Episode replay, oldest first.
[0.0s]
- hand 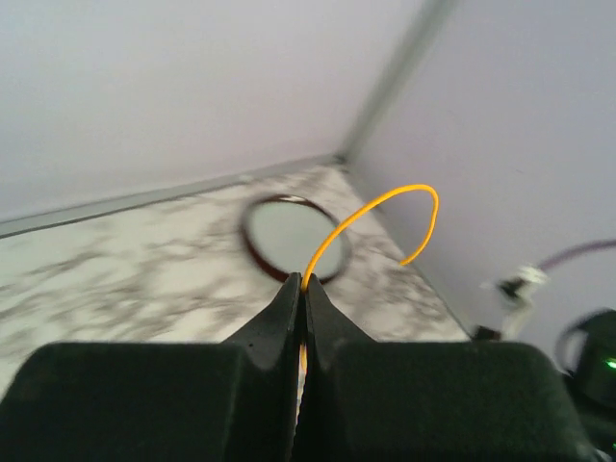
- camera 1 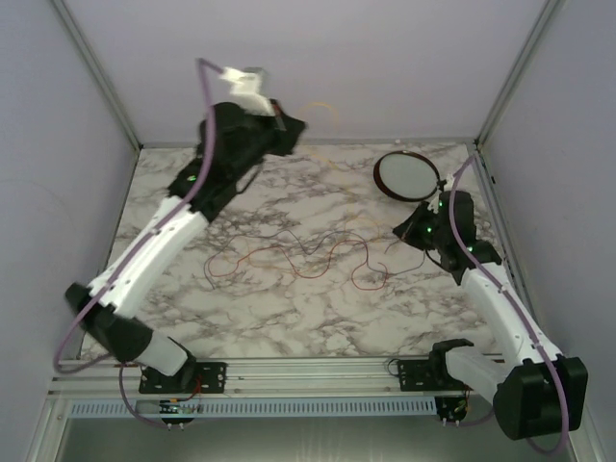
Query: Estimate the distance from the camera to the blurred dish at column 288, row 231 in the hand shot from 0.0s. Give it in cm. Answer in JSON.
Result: {"answer_cm": 68.9}
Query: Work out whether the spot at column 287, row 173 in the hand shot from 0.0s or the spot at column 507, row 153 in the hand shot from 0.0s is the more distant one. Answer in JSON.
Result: {"answer": "spot at column 287, row 173 in the hand shot from 0.0s"}
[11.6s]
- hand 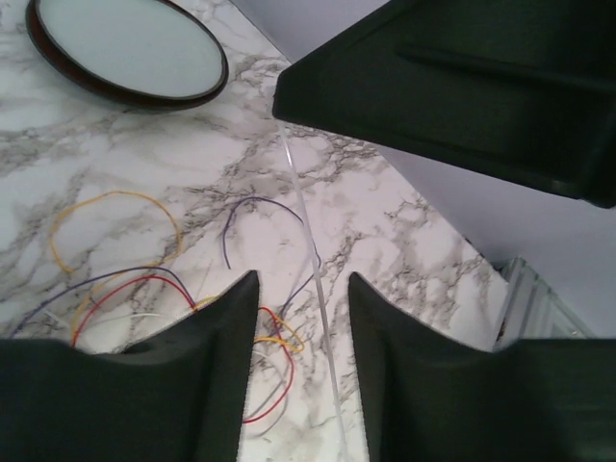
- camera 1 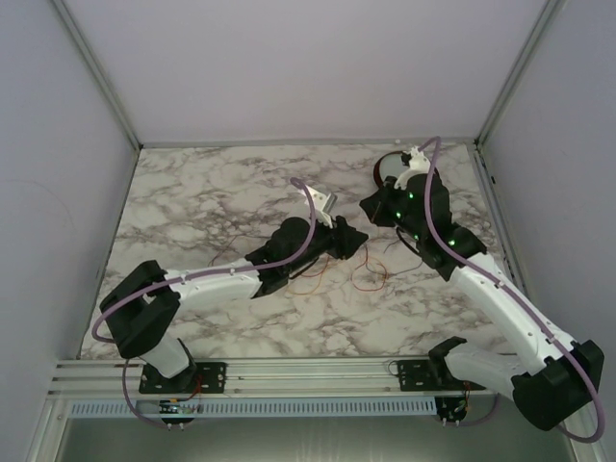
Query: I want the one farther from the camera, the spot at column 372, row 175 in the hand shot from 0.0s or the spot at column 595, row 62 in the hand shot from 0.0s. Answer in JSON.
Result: {"answer": "spot at column 372, row 175 in the hand shot from 0.0s"}
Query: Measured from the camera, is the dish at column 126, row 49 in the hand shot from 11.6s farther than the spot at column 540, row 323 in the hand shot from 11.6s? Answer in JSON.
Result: {"answer": false}
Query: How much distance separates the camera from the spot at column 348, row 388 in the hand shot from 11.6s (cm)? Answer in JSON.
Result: {"answer_cm": 35.4}
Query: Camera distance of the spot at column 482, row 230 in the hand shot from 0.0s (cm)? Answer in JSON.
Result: {"answer_cm": 73.9}
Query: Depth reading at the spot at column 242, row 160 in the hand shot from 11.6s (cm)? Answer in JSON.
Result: {"answer_cm": 43.5}
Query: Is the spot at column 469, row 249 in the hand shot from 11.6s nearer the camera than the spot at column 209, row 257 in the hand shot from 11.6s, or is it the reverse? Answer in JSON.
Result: {"answer": "spot at column 209, row 257 in the hand shot from 11.6s"}
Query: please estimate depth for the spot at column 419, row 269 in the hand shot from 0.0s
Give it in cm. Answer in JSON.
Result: {"answer_cm": 78.7}
